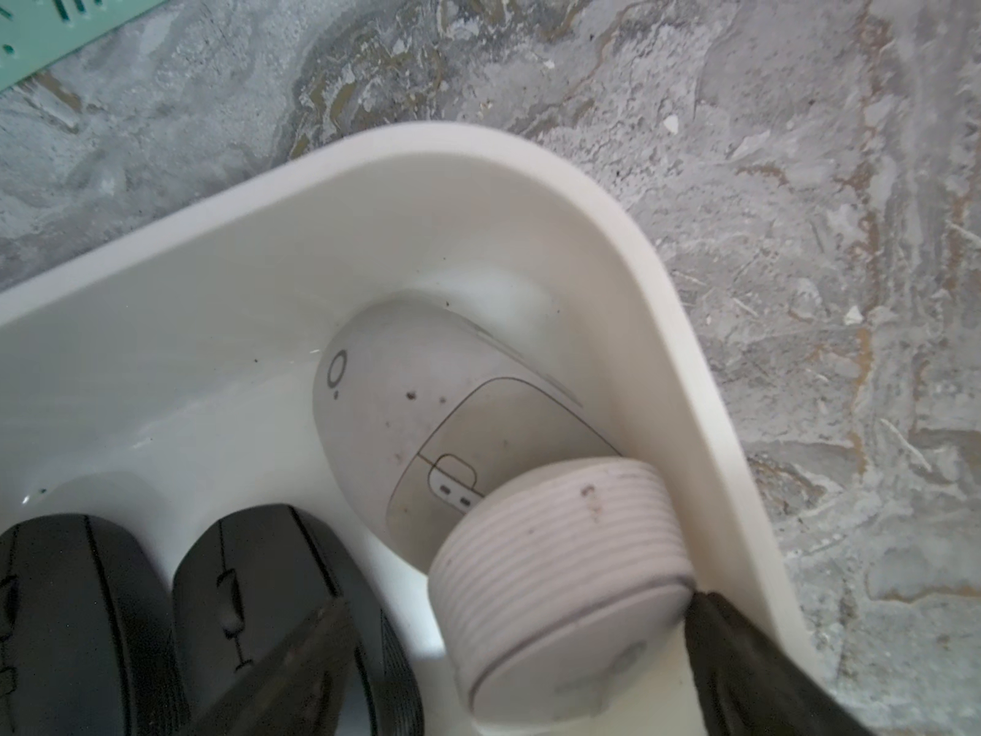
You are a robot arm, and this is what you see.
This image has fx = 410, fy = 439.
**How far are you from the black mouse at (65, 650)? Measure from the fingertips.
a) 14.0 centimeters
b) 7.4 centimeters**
a)

